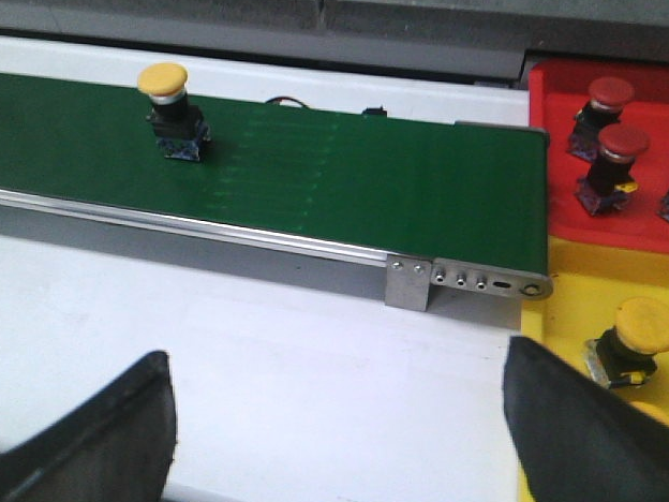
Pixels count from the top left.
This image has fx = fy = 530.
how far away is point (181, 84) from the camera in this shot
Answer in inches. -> 15.7 in
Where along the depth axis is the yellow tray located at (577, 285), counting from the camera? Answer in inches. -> 17.0 in
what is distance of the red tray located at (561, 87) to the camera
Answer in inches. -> 22.6 in
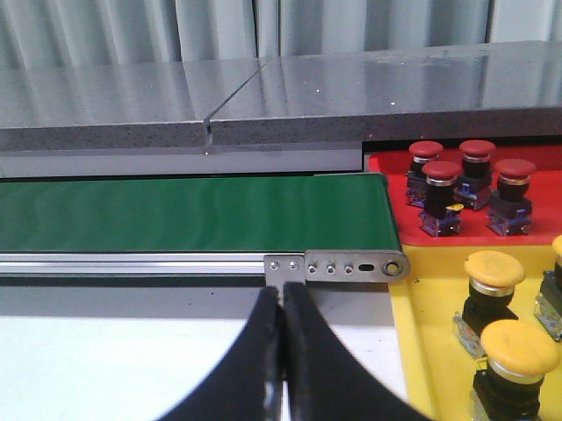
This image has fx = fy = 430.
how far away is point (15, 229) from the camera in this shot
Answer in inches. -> 16.4 in
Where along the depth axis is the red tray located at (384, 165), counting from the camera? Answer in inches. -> 24.5 in
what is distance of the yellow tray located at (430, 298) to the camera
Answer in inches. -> 15.1 in
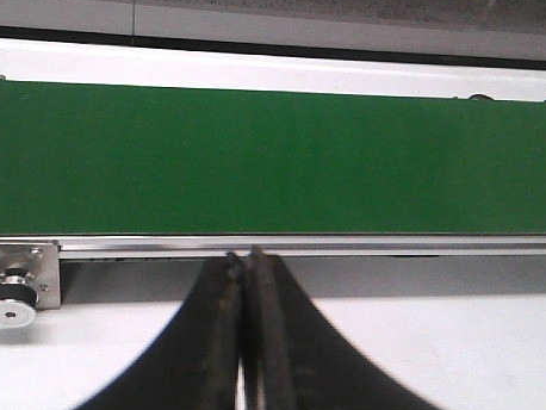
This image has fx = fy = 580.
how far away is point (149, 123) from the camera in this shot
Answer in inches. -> 16.5 in
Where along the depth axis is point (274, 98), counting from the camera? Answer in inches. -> 18.3 in
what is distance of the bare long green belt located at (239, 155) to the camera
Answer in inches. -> 16.3 in
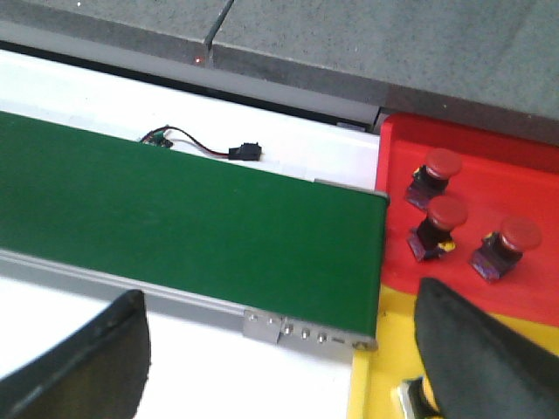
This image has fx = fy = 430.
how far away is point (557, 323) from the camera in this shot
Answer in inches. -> 16.0 in
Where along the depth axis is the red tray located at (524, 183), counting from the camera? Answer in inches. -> 21.5 in
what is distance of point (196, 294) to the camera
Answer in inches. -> 14.2 in
